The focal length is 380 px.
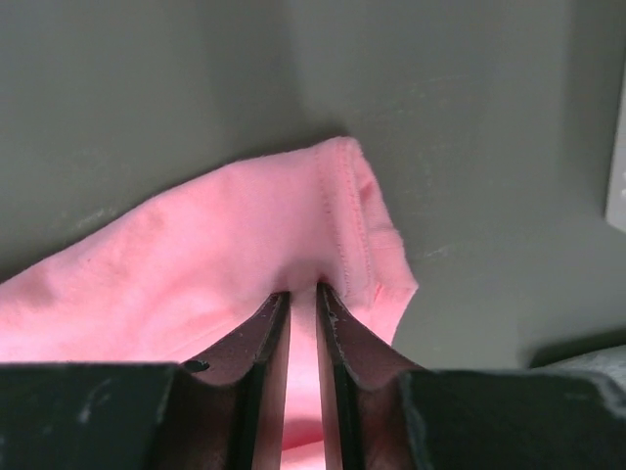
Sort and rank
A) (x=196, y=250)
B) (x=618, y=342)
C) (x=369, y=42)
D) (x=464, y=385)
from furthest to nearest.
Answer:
(x=618, y=342) > (x=196, y=250) > (x=369, y=42) > (x=464, y=385)

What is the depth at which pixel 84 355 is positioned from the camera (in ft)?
0.505

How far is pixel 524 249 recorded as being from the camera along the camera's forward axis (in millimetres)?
145

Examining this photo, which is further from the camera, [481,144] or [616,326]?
[616,326]

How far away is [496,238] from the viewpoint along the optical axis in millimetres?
143

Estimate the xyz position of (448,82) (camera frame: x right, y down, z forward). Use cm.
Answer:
(4.3, -4.9, 12.0)

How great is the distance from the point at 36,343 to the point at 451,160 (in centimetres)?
17.2

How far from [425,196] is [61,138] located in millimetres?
125

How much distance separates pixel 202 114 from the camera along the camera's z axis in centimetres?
12.3

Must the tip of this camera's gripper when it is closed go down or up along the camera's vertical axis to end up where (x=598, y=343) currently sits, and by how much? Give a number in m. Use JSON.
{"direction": "down", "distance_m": 0.025}

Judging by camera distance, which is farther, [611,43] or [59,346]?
[59,346]

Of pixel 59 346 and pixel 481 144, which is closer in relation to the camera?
pixel 481 144

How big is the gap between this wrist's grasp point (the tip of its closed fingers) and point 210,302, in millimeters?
37

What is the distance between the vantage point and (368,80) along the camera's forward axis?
12.0 centimetres

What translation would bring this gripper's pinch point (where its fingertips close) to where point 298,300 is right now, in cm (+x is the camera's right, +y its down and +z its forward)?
(-0.2, 0.4, 0.3)

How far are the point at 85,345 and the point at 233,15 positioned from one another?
135mm

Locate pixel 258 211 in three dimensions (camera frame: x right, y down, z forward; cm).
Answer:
(-1.9, -0.9, 13.8)

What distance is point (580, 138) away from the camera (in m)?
0.127

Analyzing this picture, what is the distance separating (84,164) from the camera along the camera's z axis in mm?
130

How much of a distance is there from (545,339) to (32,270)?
0.209 meters

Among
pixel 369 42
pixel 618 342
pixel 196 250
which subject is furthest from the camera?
pixel 618 342

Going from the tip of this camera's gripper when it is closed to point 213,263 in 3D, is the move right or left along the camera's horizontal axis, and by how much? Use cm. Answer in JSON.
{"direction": "left", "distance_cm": 3.4}

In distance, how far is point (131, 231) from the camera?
0.138m

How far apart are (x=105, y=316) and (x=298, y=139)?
103mm

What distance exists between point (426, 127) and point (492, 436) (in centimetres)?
11.1

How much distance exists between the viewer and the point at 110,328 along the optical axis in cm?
15.2

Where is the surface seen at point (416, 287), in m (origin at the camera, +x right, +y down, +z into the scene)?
(0.040, 0.019, 0.148)
